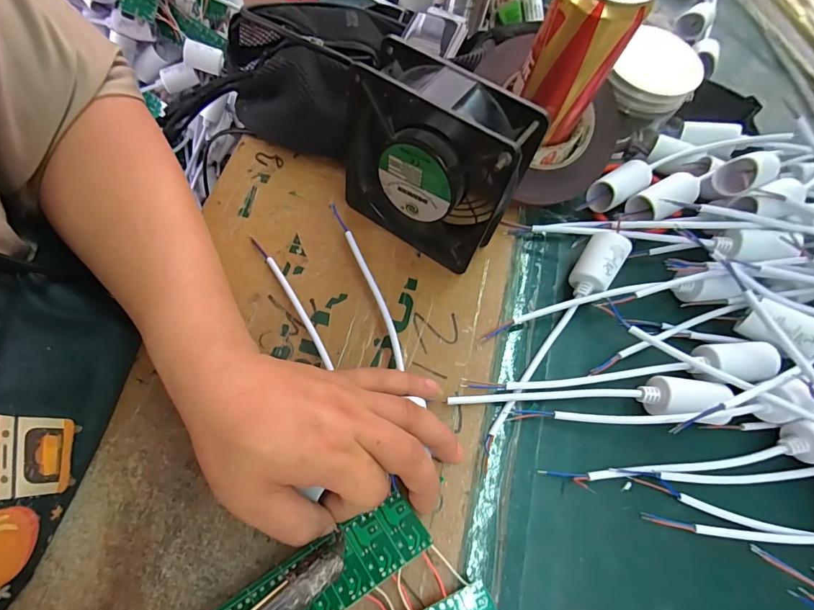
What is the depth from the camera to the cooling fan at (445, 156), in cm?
29.7
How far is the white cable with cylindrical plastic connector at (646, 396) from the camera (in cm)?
27.9
